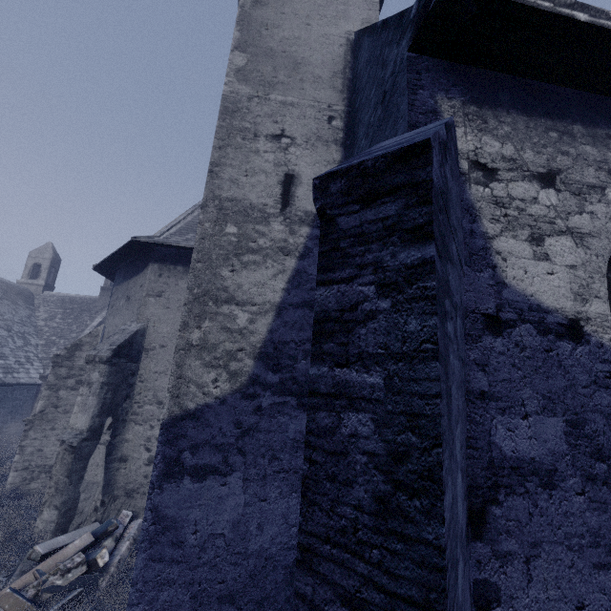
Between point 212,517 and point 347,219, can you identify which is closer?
point 347,219

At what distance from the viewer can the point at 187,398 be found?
426 centimetres

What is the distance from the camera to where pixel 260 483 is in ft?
13.5

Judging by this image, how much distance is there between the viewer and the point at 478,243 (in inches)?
108

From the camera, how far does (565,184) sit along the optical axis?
121 inches

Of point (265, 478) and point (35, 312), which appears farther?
point (35, 312)

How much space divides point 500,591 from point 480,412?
1148 mm

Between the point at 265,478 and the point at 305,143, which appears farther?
the point at 305,143

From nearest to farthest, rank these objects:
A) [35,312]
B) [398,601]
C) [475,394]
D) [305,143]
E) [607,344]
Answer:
[398,601] < [475,394] < [607,344] < [305,143] < [35,312]

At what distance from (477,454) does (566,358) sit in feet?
3.88

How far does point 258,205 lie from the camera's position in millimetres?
5199

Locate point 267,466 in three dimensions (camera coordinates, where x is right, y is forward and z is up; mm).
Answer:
(-516, 4184, -2203)

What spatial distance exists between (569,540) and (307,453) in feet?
7.52

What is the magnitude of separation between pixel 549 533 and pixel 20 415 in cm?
2037

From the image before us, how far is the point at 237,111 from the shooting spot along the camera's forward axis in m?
5.64

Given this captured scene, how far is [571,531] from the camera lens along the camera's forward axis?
224 cm

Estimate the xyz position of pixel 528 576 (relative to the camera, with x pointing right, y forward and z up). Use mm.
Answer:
(1551, 2125, -1883)

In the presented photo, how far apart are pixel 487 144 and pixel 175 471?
5.26 m

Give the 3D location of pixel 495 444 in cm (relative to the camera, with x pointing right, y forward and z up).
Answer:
(144, 232, -105)

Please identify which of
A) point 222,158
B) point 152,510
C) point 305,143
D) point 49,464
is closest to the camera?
point 152,510

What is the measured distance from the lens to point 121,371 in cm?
760

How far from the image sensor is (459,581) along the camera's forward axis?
1.42 m

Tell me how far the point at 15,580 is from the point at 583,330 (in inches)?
328
